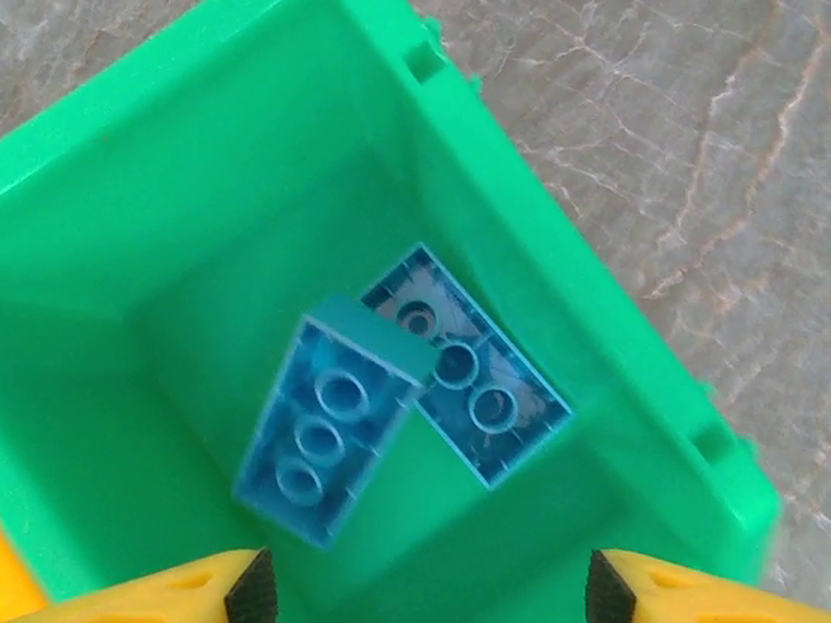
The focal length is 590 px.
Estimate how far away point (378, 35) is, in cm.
11.1
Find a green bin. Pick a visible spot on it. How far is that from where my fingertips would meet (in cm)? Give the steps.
Where the fingertips would meet: at (431, 577), depth: about 9.3 cm
Green bin: at (574, 301), depth: about 10.9 cm
Ahead = object depth - fingertip depth = 10.9 - 9.3 = 1.6 cm
Right of the fingertips: about 2.7 cm
Down from the fingertips: about -4.5 cm
Distance = sqrt(ahead^2 + right^2 + down^2) = sqrt(1.6^2 + 2.7^2 + (-4.5)^2) = 5.5 cm
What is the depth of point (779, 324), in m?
0.19
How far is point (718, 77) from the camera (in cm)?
18.8
